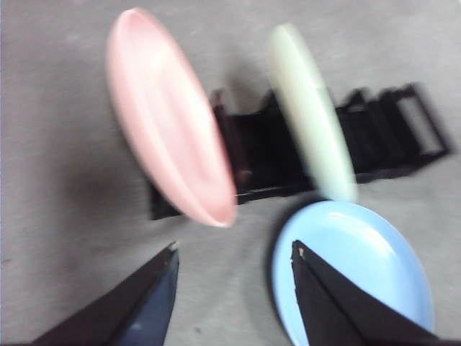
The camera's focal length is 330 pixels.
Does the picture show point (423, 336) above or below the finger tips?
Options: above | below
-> below
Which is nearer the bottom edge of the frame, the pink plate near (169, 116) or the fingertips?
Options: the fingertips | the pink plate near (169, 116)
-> the fingertips
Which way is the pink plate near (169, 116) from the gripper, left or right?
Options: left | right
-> left
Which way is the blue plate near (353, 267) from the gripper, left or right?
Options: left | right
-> right
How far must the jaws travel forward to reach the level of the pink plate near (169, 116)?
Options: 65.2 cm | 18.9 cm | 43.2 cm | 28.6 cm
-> 18.9 cm
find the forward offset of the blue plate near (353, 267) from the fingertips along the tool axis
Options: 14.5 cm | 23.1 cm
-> 23.1 cm
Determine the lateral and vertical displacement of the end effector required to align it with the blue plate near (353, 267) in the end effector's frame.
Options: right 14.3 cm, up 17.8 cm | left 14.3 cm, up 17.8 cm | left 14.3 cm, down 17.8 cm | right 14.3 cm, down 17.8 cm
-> right 14.3 cm, down 17.8 cm
